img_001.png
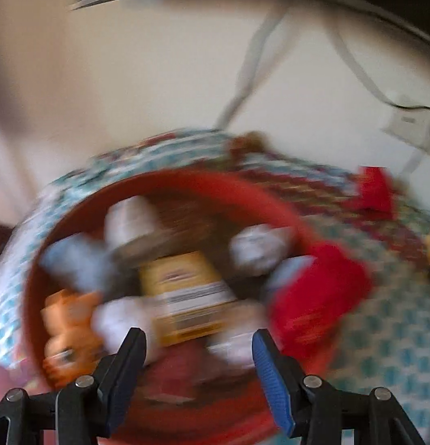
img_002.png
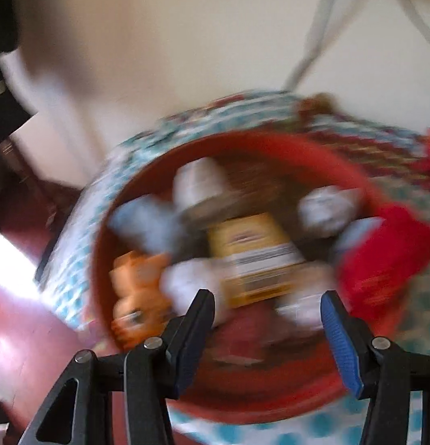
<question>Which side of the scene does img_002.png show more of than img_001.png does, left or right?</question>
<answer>left</answer>
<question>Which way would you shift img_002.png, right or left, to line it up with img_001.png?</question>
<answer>left</answer>
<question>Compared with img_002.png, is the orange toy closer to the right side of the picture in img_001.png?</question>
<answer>no</answer>
